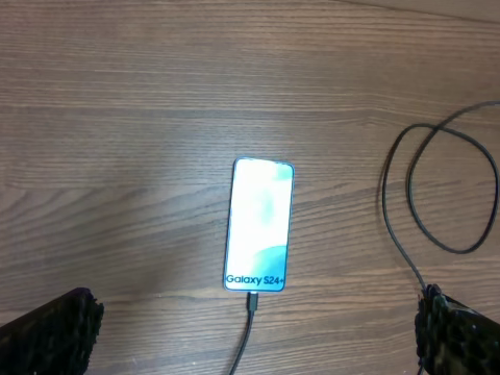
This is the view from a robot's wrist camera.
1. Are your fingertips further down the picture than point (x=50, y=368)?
No.
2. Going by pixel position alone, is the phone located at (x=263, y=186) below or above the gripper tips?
Above.
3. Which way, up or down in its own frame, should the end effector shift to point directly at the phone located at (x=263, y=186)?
Down.
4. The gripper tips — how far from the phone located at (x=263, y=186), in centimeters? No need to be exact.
Approximately 32 centimeters.
